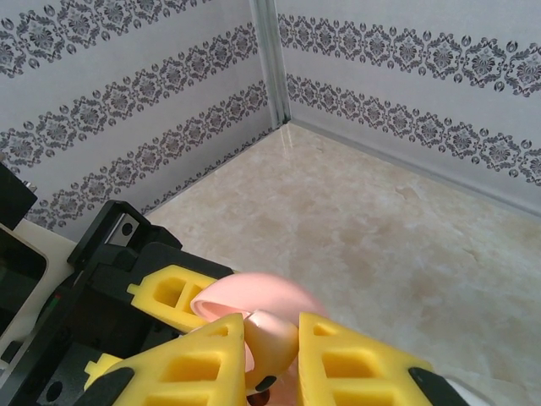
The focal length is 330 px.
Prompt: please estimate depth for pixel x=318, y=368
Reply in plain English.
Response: The depth is 0.064 m.

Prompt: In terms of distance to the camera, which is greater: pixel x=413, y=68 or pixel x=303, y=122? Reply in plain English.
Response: Pixel x=303, y=122, by depth.

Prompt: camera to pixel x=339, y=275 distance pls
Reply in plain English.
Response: Estimated at 0.504 m.

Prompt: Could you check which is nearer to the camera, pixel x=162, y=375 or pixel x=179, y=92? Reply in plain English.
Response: pixel x=162, y=375

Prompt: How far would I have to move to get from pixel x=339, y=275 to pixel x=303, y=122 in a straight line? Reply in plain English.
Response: Estimated: 0.474 m.

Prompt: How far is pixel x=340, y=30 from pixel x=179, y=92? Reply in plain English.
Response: Roughly 0.342 m in a straight line.

